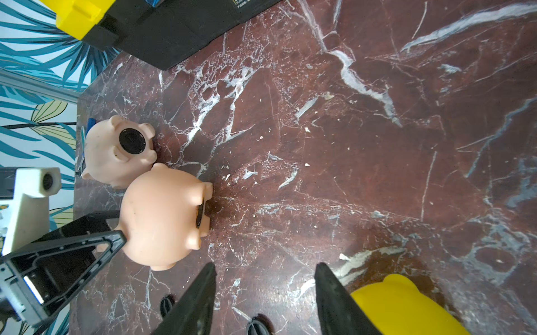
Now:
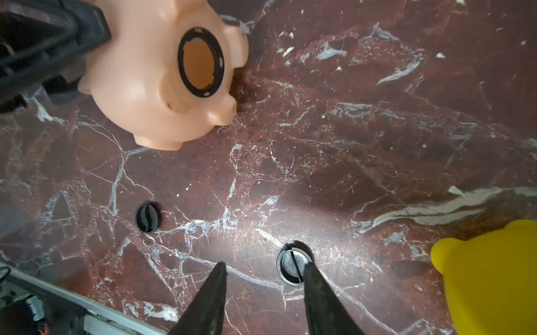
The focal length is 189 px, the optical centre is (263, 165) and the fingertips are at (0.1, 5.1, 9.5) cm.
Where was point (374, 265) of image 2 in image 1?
[310, 328]
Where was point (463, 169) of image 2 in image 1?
[343, 240]
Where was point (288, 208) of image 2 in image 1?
[247, 287]
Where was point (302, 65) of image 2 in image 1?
[236, 184]
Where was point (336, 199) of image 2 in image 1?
[274, 275]
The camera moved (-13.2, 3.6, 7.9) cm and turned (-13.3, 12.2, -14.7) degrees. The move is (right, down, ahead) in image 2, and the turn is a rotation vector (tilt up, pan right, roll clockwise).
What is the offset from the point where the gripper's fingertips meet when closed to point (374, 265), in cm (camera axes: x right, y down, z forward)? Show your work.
Match in image 1: (310, 328)
Lens distortion: small
Without the rotation = (310, 328) rotated by (13.3, -12.2, 14.7) degrees = (234, 263)
Shift in x = 234 − 374 = -140 px
Pixels from centre = 234 − 263 = -29 px
Depth = (focal length × move right − pixels from centre × move ahead) ÷ shift = (189 × (-13.2) − (-29) × 7.9) ÷ (-140) = (-2494.8 − (-229.1)) ÷ (-140) = -2265.7 ÷ (-140) = 16.2 cm
Right of the camera ≈ 9.5 cm
Down from the camera ≈ 8.2 cm
From the fingertips = (right, down, depth) − fingertips = (9.5, 8.2, 16.2) − (0.1, 5.1, 9.5) = (9.4, 3.1, 6.7) cm
Would closing now pinch that exact spot? no
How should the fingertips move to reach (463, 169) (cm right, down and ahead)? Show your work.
Match in image 1: (343, 240)
Lens distortion: small
Without the rotation = (343, 240) rotated by (13.3, -12.2, 14.7) degrees = (282, 201)
Shift in x = 282 − 463 = -181 px
Pixels from centre = 282 − 263 = 19 px
Depth = (focal length × move right − pixels from centre × move ahead) ÷ shift = (189 × (-13.2) − 19 × 7.9) ÷ (-181) = (-2494.8 − 150.1) ÷ (-181) = -2644.9 ÷ (-181) = 14.6 cm
Right of the camera = (x − centre x) × depth ÷ focal length = (463 − 263) × 14.6 ÷ 189 = 15.4 cm
Down from the camera = (y − centre y) × depth ÷ focal length = (169 − 165) × 14.6 ÷ 189 = 0.3 cm
From the fingertips = (right, down, depth) − fingertips = (15.4, 0.3, 14.6) − (0.1, 5.1, 9.5) = (15.3, -4.8, 5.1) cm
Would closing now pinch that exact spot? no
